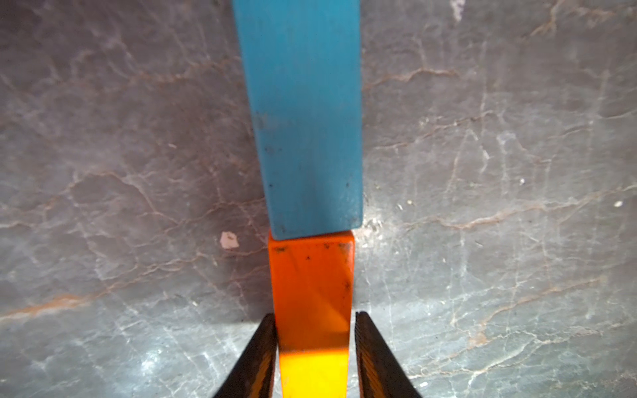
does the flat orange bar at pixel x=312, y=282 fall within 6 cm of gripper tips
yep

